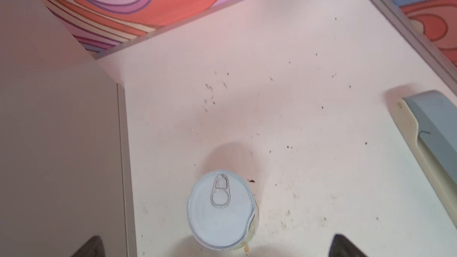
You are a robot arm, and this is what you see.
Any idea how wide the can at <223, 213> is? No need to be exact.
8 cm, roughly.
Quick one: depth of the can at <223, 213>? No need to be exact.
Approximately 26 cm.
